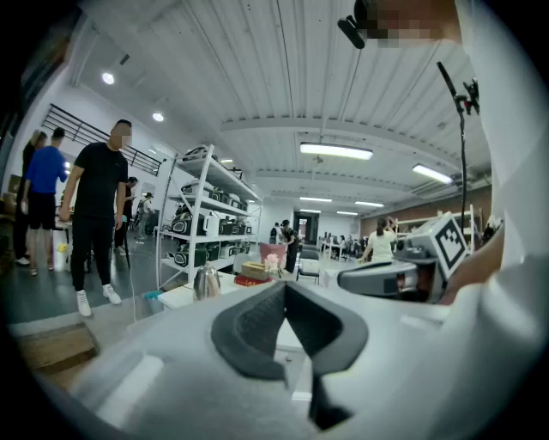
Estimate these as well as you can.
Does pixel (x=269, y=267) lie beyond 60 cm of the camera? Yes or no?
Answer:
Yes.
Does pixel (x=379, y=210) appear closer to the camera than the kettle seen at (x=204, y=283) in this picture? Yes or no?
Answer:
No.
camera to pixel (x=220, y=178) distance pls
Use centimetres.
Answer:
172.2 cm.
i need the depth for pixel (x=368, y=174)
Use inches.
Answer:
117.0 in.
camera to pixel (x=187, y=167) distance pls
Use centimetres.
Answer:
137.8 cm.
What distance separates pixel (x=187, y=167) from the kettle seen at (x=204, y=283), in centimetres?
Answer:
151.8 cm.
